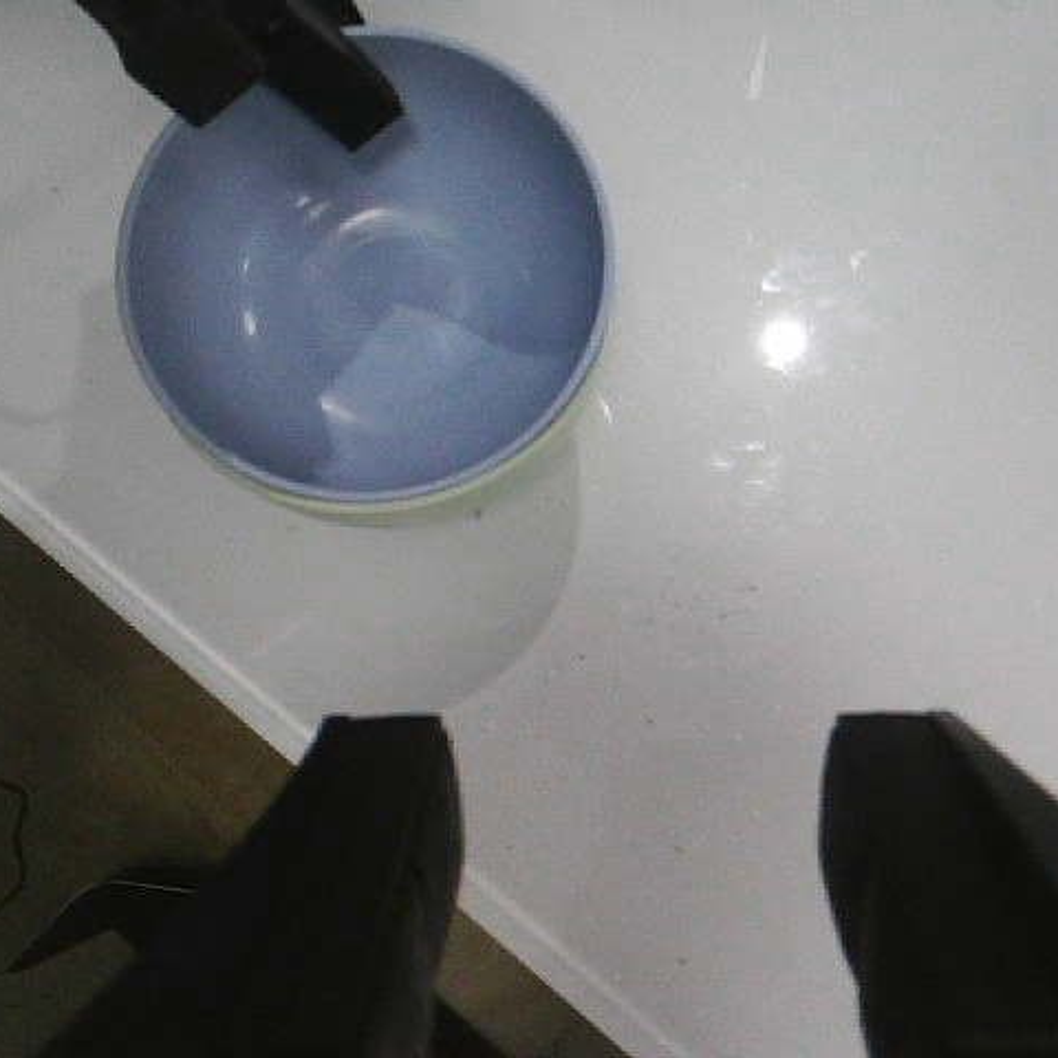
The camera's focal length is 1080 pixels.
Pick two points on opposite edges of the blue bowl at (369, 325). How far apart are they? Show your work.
True size ≈ 13.5 cm
Edges: (151, 386), (593, 175)
Size in the image = sqrt((593 - 151)^2 + (386 - 175)^2) = 490 px
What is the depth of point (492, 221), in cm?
35.2
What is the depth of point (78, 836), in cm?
102.6
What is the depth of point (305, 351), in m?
0.350
